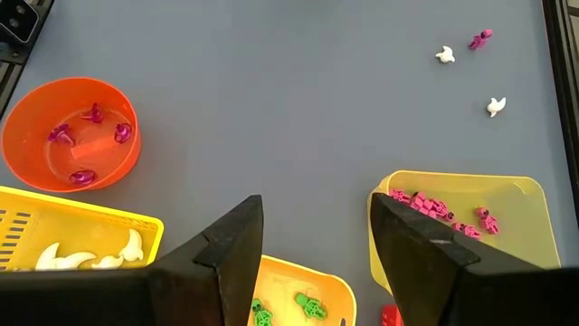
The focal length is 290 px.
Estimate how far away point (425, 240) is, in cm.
7.1
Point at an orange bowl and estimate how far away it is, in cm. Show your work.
Position in the image: (37, 163)
Edge pixels: (71, 78), (71, 191)
Size in pixels = 191 − 78 = 113 px
Real size ≈ 11.5 cm
Depth = focal length × real size / size in pixels = 290 × 11.5 / 113 = 29.5 cm
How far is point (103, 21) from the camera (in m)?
0.36
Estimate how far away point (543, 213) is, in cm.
31.4
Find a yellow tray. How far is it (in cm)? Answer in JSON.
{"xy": [516, 217], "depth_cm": 34.2}
